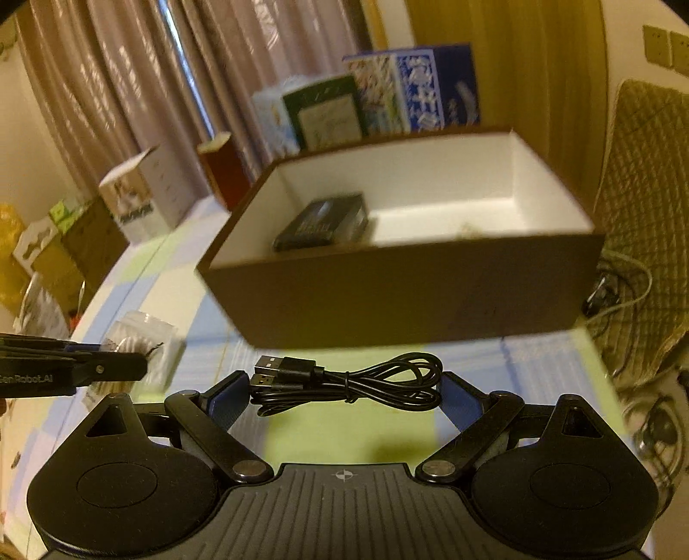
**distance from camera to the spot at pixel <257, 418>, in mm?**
283 mm, roughly.

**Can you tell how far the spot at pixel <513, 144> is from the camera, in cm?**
Approximately 34.9 cm.

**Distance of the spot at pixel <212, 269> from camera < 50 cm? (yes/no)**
Yes

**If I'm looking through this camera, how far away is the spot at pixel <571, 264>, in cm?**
20.0 cm, roughly.

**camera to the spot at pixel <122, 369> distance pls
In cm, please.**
The depth is 16.2 cm.

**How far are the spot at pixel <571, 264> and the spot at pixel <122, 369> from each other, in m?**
They're about 0.319 m apart.

